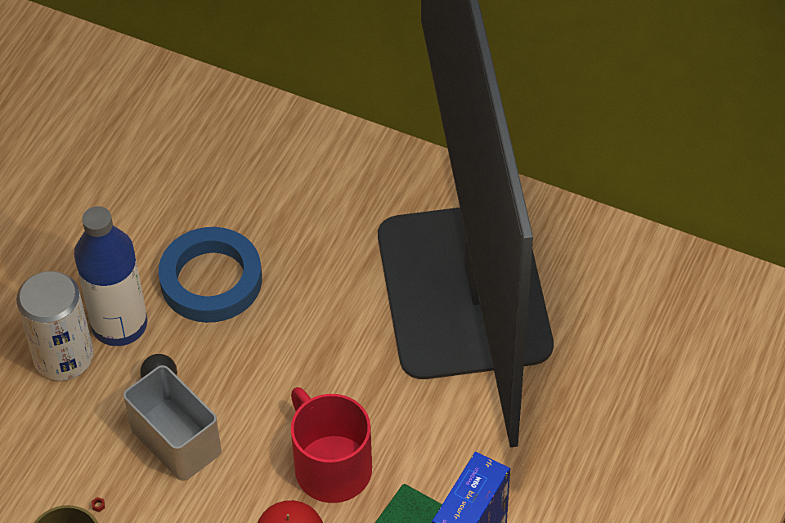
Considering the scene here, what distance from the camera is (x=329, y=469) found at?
211.1 centimetres

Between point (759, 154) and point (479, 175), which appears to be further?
point (759, 154)

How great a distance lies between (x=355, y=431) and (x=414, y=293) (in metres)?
0.198

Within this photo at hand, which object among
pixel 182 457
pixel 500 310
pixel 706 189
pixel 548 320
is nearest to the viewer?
pixel 500 310

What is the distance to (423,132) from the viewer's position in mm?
3425

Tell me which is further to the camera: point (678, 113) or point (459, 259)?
point (678, 113)

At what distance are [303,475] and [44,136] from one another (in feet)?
1.904

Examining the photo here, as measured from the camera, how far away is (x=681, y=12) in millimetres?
3571

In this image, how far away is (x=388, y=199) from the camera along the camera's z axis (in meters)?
2.397

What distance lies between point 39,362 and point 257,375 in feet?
0.772

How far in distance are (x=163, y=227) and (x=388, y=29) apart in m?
1.260

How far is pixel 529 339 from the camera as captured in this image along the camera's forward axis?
89.42 inches

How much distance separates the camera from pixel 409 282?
2.317 meters

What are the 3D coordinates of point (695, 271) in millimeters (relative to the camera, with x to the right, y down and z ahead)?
(340, 11, 2333)

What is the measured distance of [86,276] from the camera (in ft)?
7.169

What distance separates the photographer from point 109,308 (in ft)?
7.297

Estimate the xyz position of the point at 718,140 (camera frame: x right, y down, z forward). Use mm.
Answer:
(535, -199, 3408)
